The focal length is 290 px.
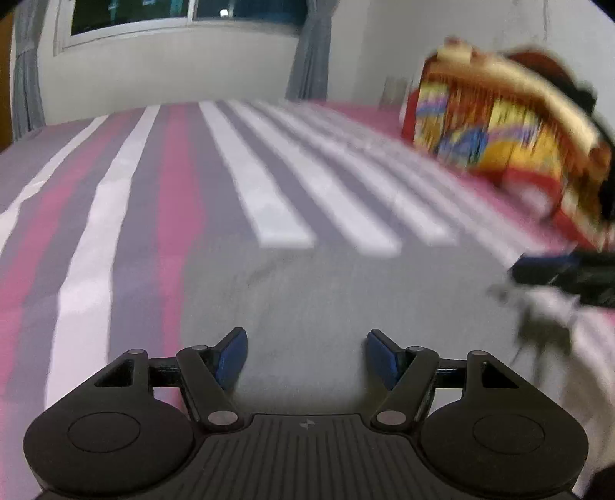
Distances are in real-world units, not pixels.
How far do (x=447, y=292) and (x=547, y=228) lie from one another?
57.1 centimetres

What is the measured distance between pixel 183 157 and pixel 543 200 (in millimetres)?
737

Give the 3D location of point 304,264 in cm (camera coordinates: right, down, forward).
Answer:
(-0.3, -0.3, 21.6)

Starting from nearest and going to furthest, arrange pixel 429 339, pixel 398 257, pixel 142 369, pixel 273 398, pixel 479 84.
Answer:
pixel 142 369, pixel 273 398, pixel 429 339, pixel 398 257, pixel 479 84

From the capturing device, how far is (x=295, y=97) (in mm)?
1597

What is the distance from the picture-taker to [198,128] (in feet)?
1.672

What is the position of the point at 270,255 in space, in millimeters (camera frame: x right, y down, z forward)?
(-29, -10, 218)

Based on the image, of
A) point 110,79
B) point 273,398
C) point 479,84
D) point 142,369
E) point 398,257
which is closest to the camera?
point 142,369

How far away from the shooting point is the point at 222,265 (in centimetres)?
20.1

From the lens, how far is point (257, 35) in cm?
133.1

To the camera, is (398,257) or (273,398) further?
(398,257)

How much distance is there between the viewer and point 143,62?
1.122 m

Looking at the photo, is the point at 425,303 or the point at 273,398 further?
the point at 425,303

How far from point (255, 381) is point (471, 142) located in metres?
0.761

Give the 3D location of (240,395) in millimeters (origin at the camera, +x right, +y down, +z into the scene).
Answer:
(-34, 62, 128)

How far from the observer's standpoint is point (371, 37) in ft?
4.834

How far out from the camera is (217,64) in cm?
135.3

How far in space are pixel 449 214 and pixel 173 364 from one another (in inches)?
15.66

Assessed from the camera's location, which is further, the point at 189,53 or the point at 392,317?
the point at 189,53

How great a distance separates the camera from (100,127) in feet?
1.618

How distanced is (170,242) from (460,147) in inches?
28.50

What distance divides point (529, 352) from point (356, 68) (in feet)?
7.082

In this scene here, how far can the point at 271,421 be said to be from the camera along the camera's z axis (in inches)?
2.44
